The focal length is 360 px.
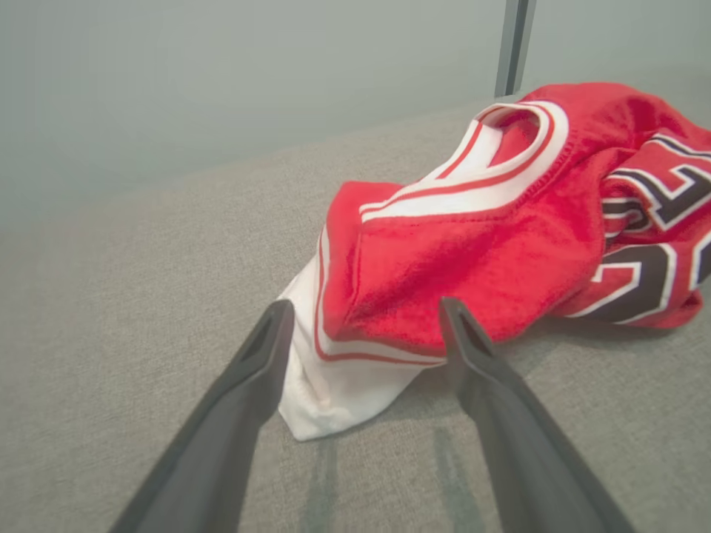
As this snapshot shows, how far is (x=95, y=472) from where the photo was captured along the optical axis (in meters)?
0.150

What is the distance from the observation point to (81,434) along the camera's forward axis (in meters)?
0.164

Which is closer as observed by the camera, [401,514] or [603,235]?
[401,514]

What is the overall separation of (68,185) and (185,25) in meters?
0.319

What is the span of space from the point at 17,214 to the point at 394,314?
759 mm

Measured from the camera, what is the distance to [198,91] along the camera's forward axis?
1.897ft

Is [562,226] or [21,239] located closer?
[562,226]

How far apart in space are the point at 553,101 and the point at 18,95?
675 mm

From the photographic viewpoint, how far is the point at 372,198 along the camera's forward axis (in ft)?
0.546

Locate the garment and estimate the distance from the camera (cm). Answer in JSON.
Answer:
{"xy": [492, 229], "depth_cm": 14.5}

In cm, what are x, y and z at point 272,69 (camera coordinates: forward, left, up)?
(58.9, 13.1, 31.1)

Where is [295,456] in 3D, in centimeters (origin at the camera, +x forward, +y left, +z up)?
(14.6, 2.5, -7.8)

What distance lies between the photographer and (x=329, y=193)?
28.5cm

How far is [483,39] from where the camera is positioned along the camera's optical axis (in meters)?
0.656

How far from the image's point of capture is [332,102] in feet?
2.120

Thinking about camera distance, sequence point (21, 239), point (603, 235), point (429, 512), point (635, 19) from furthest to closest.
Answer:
point (635, 19) > point (21, 239) > point (603, 235) > point (429, 512)

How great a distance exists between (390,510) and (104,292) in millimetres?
214

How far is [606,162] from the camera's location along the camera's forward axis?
167 mm
